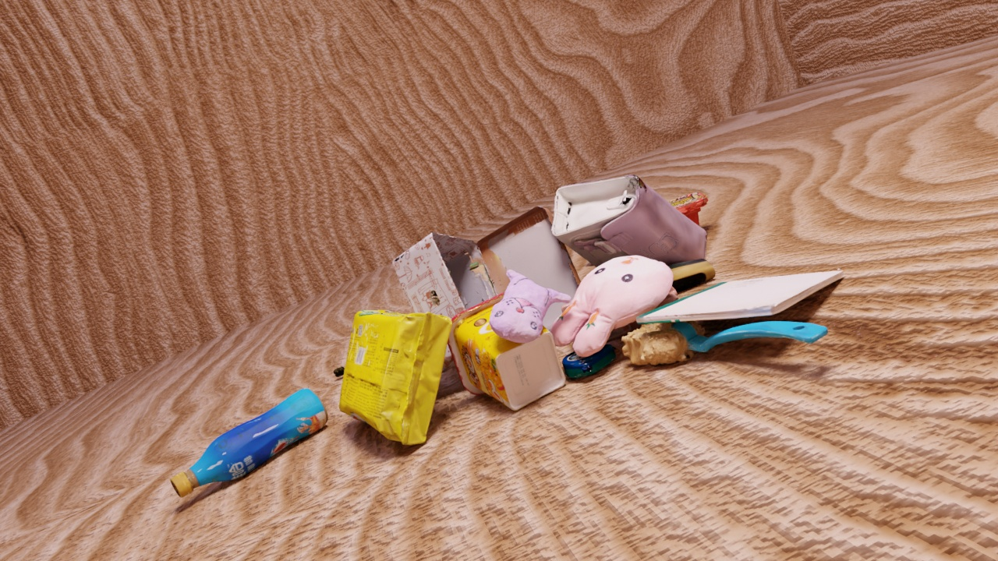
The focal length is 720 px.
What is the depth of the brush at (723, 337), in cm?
72.2
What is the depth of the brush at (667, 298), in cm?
91.5
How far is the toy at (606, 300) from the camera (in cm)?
85.2
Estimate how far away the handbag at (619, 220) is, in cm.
102.8
